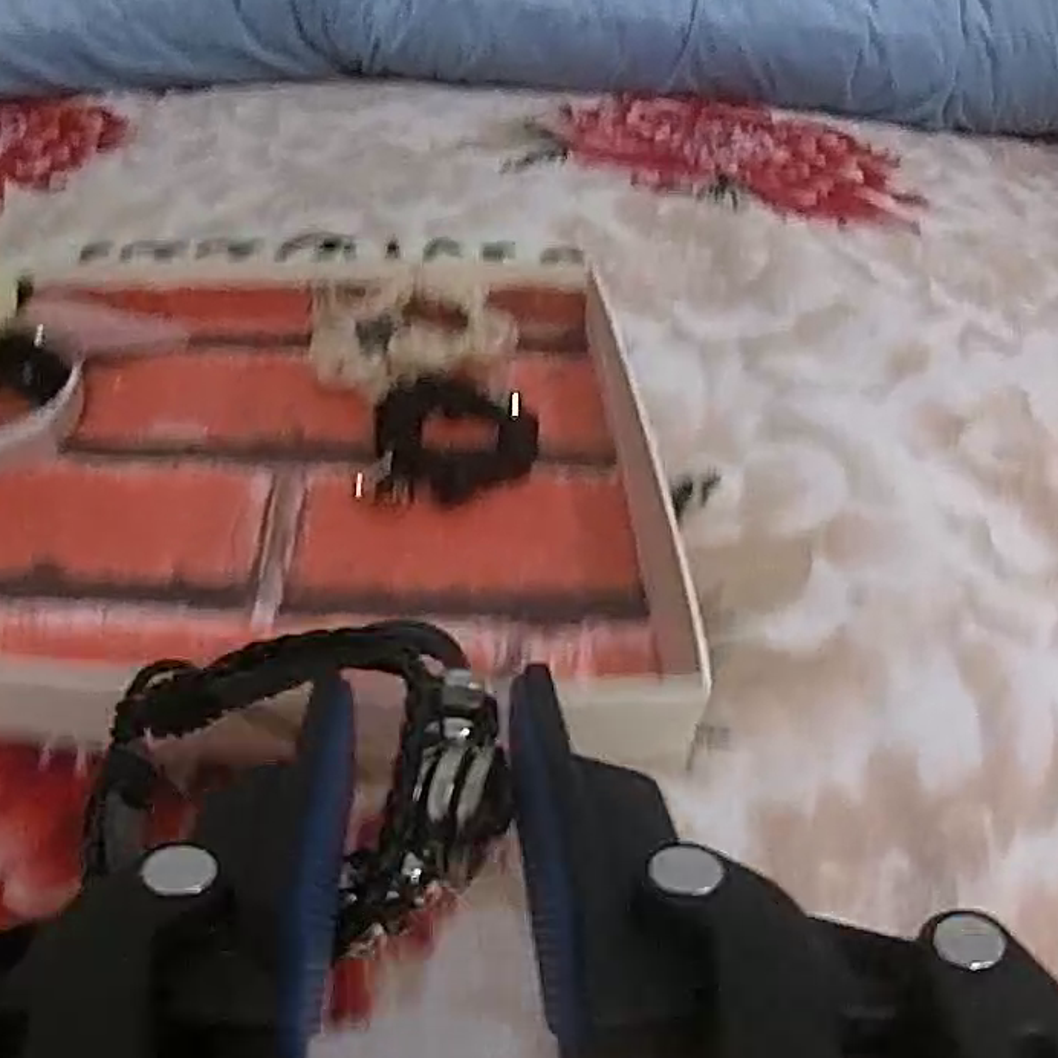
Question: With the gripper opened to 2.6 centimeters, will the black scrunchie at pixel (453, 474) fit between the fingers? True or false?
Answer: False.

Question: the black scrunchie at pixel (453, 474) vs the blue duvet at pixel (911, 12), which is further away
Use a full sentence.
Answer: Measured from the camera, the farther of the black scrunchie at pixel (453, 474) and the blue duvet is the blue duvet.

